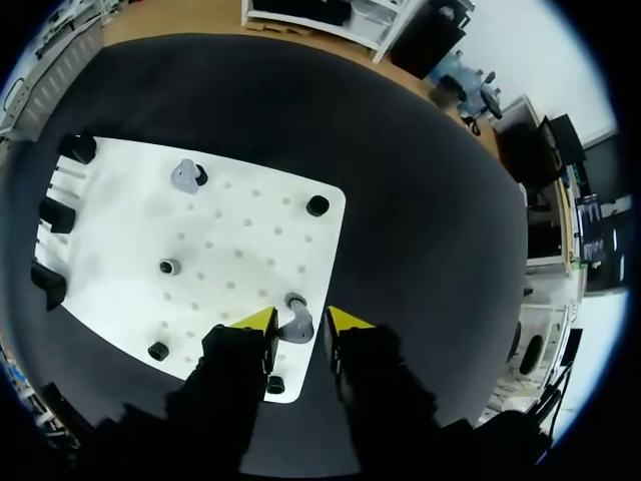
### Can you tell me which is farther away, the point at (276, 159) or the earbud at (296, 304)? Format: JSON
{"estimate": "point at (276, 159)"}

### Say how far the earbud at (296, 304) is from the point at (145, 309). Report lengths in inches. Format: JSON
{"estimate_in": 4.1}

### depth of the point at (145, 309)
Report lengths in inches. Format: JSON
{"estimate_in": 4.1}

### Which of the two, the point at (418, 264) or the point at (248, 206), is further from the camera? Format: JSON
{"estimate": "point at (418, 264)"}

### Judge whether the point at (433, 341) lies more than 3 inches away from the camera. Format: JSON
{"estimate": true}

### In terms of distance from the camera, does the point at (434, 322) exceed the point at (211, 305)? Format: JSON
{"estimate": true}

